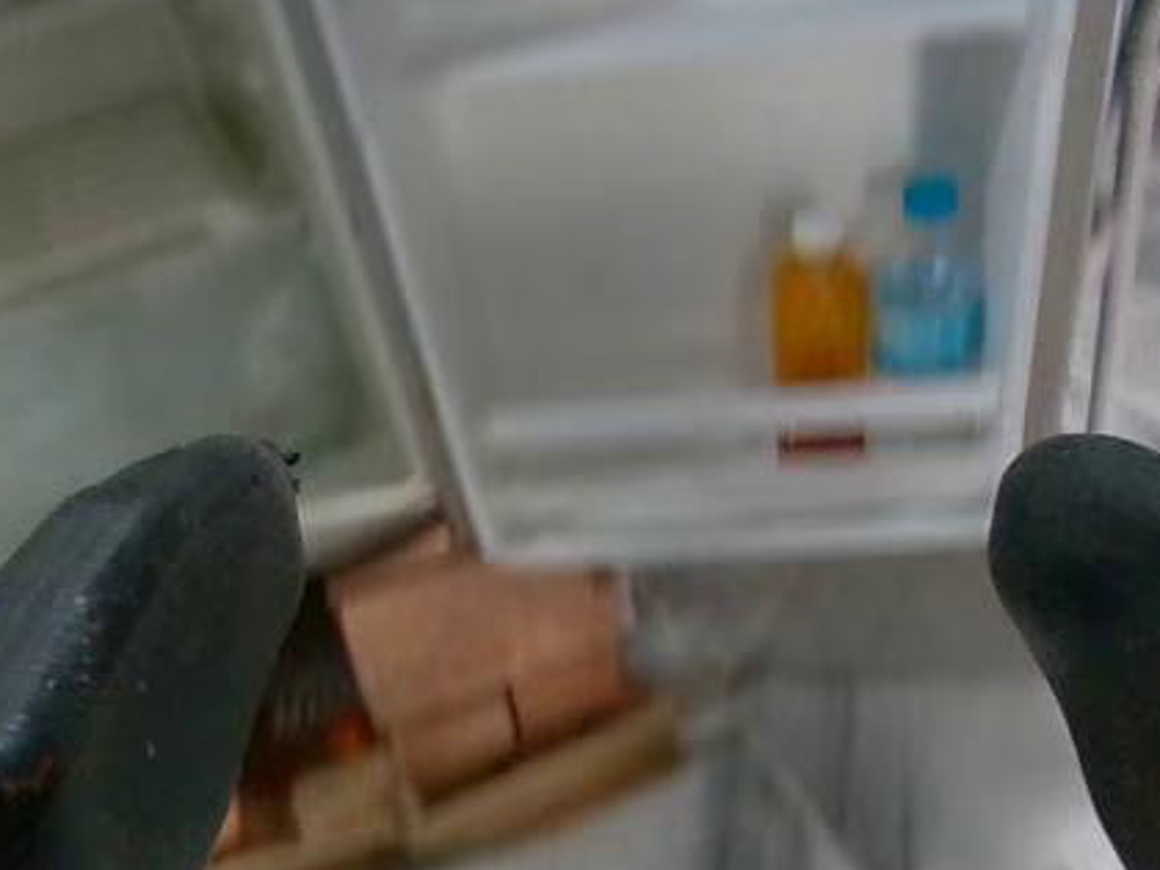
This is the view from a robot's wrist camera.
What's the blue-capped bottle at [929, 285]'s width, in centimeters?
About 5.6 cm.
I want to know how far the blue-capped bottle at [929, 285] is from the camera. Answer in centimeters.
Looks like 65.5 cm.
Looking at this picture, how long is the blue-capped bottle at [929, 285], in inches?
4.7 in, roughly.
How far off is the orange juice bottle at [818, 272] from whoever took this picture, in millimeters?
667 mm or so.
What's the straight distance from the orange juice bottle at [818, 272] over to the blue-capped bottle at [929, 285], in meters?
Roughly 0.064 m in a straight line.
